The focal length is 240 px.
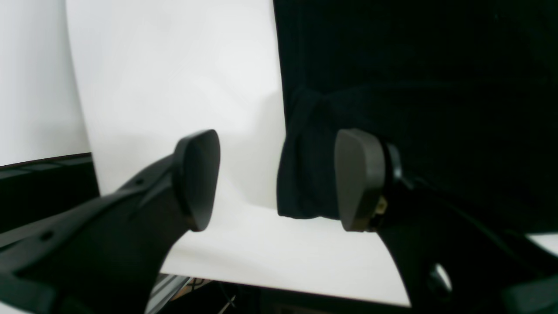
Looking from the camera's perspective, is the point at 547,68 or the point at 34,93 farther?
the point at 34,93

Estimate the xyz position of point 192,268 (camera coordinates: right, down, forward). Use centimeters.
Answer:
(-10.5, 12.6, 27.2)

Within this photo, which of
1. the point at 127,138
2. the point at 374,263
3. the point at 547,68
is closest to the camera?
the point at 547,68

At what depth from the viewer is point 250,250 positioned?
23.6cm

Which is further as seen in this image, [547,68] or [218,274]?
[218,274]

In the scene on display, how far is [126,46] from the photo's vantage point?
247 mm

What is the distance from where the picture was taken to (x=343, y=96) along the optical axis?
182mm

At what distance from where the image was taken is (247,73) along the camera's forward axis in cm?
20.1

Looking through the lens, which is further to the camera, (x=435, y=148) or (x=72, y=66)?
(x=72, y=66)

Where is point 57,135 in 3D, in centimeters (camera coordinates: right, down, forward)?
(-32.3, -3.4, 33.4)

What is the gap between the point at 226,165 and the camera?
22.6 cm

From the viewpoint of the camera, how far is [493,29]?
0.470ft

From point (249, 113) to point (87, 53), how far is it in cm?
22.6

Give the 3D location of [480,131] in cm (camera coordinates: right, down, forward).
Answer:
(13.3, -1.9, 15.9)

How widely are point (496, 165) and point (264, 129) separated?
16.9cm

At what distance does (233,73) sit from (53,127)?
0.307 m

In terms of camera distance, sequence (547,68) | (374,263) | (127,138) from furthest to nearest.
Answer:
1. (127,138)
2. (374,263)
3. (547,68)

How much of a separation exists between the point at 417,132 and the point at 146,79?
0.847 feet

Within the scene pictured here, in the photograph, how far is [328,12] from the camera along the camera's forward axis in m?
0.171

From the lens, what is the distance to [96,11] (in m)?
0.254

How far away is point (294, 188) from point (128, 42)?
0.751ft

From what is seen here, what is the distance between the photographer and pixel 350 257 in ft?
0.653

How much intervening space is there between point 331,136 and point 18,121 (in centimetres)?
40.7
